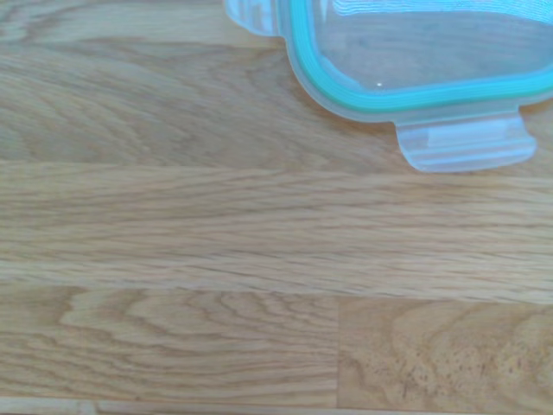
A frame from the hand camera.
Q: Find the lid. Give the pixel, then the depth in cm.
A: column 414, row 69, 21.7 cm
